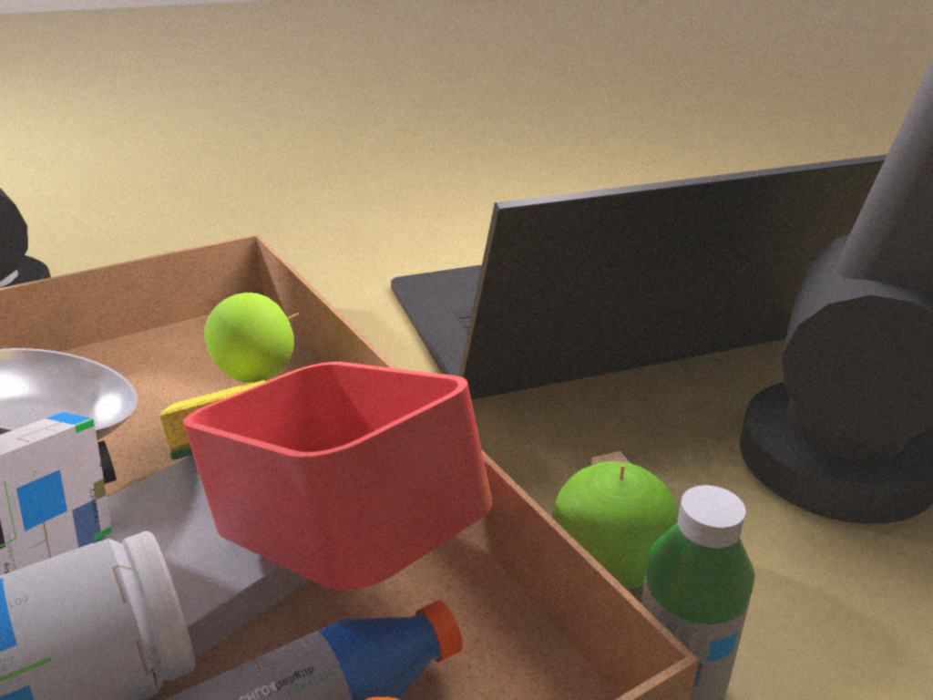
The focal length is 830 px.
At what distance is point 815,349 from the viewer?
0.538 m

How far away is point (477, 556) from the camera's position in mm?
545

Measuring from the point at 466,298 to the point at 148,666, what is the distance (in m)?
0.522

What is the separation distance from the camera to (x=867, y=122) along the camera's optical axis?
145.4 centimetres

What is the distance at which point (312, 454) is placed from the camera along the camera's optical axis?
38.6 cm

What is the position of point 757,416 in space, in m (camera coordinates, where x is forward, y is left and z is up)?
(0.627, -0.220, -0.051)

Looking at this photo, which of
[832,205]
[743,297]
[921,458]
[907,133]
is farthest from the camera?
[743,297]

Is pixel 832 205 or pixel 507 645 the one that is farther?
pixel 832 205

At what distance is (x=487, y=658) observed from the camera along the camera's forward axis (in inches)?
18.74

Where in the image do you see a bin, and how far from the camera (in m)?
[349, 488], 0.389 m

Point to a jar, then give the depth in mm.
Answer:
(92, 624), 374 mm

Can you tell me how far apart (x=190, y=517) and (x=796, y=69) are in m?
1.722

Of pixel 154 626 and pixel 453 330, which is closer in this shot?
pixel 154 626

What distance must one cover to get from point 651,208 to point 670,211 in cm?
1.8

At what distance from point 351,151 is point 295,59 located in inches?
28.21

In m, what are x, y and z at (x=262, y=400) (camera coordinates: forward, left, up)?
(0.526, 0.129, -0.032)

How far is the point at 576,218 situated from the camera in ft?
1.846

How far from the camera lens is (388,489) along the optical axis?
15.83 inches

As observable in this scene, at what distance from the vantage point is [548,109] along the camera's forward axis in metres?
1.522
